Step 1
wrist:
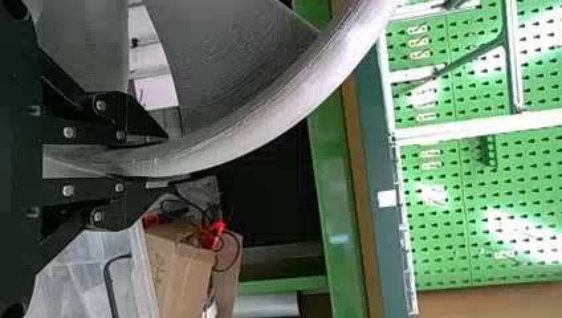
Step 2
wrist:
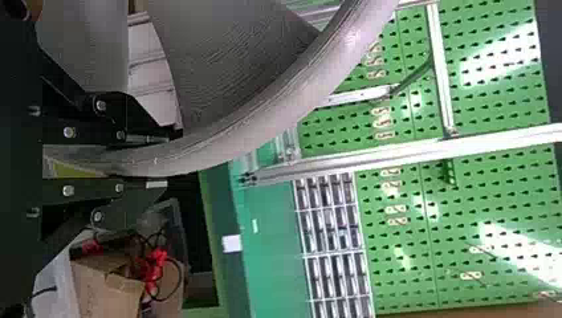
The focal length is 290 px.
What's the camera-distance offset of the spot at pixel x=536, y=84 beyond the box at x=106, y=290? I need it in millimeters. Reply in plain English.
My estimate is 390 millimetres.
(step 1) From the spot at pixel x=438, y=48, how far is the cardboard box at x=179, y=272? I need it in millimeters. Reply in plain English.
Roughly 1221 millimetres.
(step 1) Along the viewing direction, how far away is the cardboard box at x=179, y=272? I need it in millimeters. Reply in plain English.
706 millimetres or so.
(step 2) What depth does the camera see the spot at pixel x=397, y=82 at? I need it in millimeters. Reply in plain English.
1139 millimetres, roughly.
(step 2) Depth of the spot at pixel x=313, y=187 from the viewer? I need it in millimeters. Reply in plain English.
Close to 1037 millimetres.
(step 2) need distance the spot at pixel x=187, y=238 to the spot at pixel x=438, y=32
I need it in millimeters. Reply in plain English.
roughly 1204 millimetres
